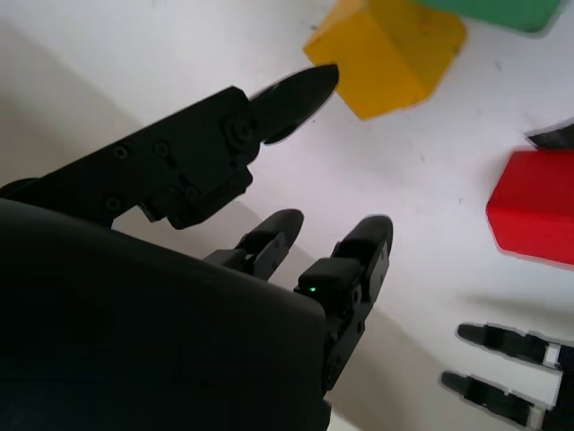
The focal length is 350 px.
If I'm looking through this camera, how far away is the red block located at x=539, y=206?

0.175 metres

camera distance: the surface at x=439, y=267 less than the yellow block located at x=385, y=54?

no

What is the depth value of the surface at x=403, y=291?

0.589 metres

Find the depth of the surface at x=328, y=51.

0.161 metres

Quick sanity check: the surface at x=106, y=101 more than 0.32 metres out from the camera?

yes

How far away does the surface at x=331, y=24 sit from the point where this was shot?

0.151 metres

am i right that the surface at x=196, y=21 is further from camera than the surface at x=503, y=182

yes

